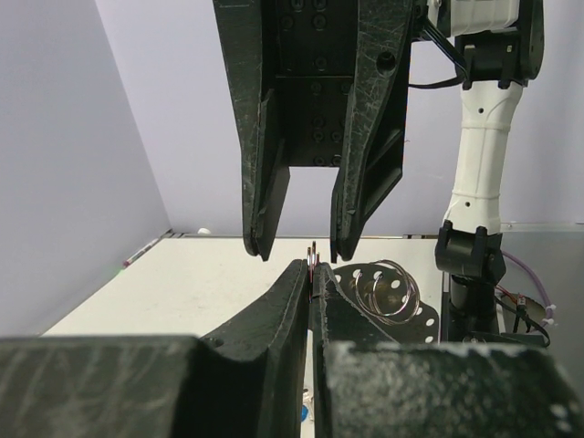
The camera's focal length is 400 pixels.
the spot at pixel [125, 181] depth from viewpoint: 39.4in
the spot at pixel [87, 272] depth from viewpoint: 35.5in
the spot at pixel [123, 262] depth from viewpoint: 39.2in
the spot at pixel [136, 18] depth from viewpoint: 35.5in
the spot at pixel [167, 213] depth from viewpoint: 44.6in
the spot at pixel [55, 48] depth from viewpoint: 32.6in
